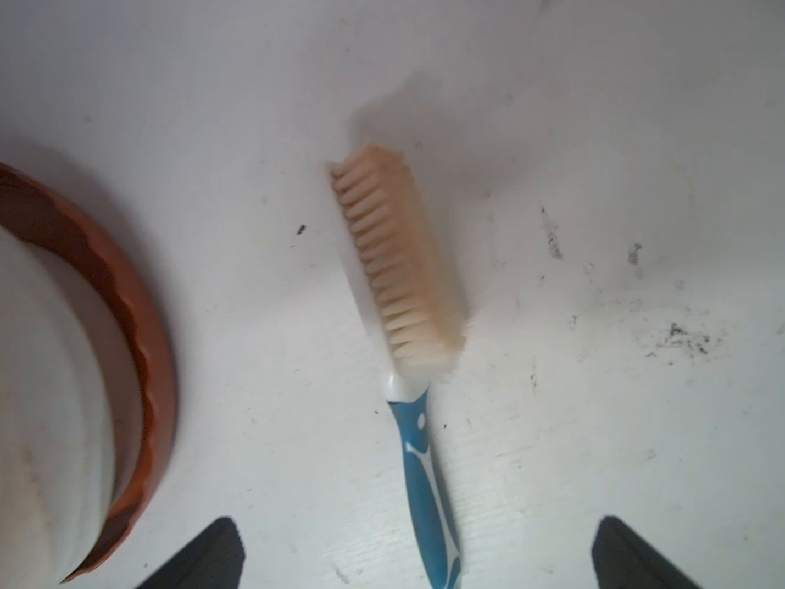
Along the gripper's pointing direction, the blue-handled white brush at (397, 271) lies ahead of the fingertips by 6.6 cm.
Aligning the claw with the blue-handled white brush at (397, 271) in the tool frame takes 0.8 cm to the left and 4.4 cm up.
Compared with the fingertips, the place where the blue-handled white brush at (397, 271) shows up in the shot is higher.
